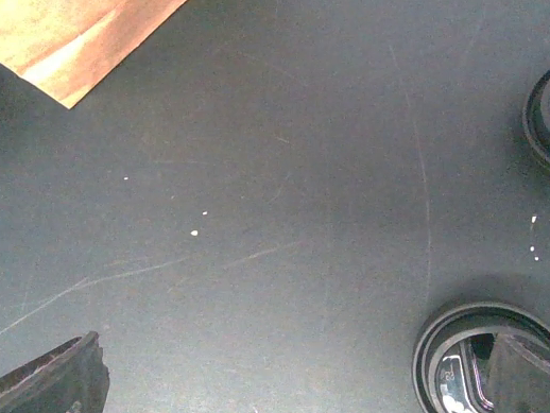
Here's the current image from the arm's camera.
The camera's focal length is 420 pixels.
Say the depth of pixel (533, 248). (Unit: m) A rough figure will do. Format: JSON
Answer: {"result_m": 0.28}
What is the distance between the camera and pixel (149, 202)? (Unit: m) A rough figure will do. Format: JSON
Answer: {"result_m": 0.34}
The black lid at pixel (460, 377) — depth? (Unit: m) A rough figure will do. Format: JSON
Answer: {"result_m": 0.23}
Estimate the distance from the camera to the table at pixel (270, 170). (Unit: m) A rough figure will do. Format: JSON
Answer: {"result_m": 0.33}
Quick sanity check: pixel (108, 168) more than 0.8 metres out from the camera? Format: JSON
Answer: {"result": false}
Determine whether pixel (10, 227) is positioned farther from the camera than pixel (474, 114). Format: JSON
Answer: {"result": true}
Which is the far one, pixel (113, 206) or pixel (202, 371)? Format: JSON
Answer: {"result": "pixel (113, 206)"}
